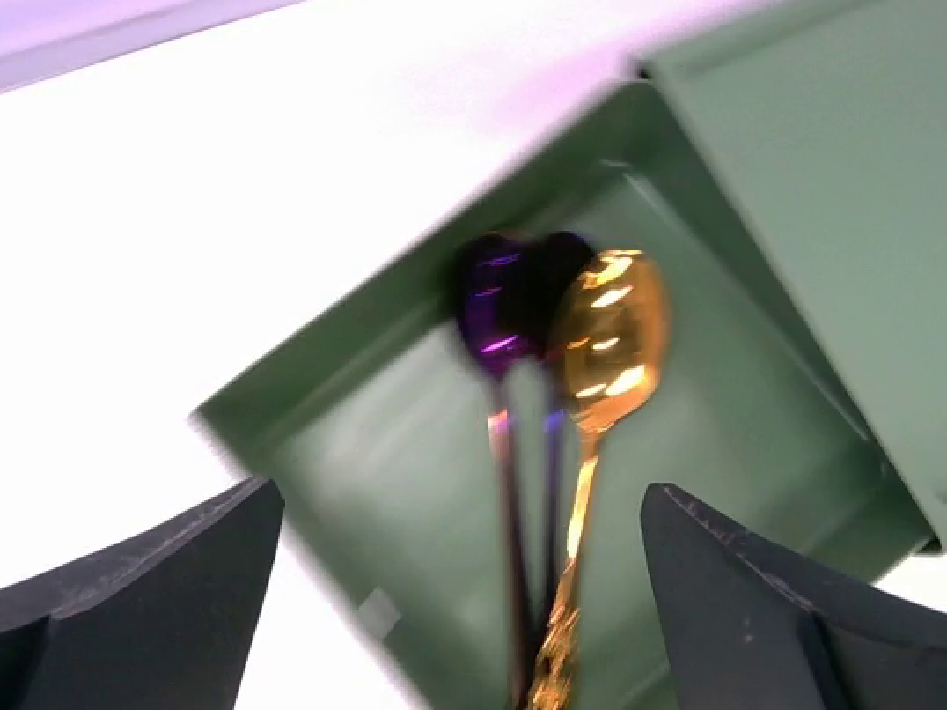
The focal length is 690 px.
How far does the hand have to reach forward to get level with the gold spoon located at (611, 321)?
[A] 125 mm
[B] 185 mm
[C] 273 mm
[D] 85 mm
[A]
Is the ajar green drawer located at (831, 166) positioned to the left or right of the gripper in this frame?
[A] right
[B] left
[A]
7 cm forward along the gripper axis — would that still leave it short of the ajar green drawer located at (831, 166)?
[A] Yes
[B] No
[A]
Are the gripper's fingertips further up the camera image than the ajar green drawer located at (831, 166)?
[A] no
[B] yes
[A]
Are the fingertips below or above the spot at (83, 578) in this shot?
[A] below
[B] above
[B]
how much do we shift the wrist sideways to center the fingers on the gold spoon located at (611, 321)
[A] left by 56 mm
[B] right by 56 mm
[B]
